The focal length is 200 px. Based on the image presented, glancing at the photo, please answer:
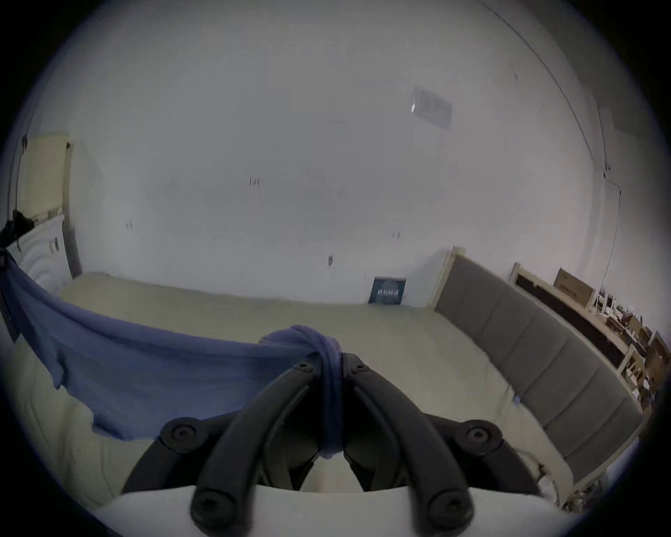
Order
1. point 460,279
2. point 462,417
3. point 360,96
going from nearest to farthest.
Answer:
point 462,417
point 360,96
point 460,279

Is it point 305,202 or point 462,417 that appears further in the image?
point 305,202

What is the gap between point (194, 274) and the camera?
72.3 centimetres

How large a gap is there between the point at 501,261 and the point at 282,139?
57.07 inches

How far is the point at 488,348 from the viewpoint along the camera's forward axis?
0.565 metres

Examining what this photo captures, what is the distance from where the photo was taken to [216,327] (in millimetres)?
557

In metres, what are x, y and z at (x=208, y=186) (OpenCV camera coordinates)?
(-0.479, -0.312, 0.609)

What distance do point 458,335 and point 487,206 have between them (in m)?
0.720

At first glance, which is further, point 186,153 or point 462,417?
point 186,153

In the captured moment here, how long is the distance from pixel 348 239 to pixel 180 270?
2.463ft

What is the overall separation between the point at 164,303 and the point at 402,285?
1.059 metres

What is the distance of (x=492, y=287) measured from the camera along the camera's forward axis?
2.013 ft

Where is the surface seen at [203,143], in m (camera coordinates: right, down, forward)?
(-0.494, -0.470, 0.538)

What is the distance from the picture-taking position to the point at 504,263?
1056 mm

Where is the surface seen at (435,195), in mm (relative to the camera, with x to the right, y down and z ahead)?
(449, -329, 786)

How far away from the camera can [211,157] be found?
1.867 ft

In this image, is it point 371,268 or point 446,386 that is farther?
point 371,268

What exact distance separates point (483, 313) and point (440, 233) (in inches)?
16.69

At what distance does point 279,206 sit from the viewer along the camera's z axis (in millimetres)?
700

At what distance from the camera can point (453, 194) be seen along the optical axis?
2.611ft

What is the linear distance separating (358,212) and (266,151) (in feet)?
1.386

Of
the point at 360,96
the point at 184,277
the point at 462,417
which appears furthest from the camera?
the point at 184,277

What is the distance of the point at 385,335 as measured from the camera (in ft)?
2.287
